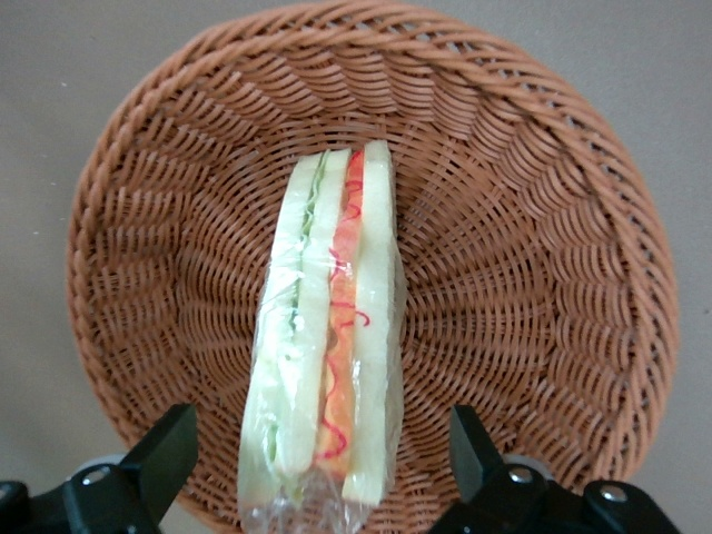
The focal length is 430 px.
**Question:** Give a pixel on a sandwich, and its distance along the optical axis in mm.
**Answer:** [328, 335], 156 mm

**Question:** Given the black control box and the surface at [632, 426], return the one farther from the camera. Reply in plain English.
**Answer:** I can't see the black control box here.

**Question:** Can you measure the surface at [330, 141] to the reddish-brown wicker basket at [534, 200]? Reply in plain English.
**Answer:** They're about 105 mm apart.

